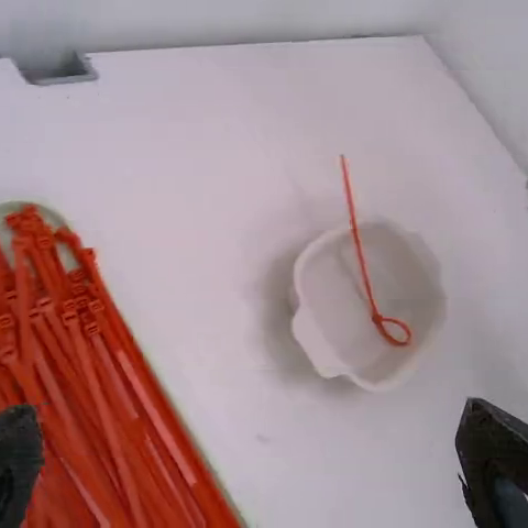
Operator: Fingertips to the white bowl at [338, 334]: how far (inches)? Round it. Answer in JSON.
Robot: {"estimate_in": 13}
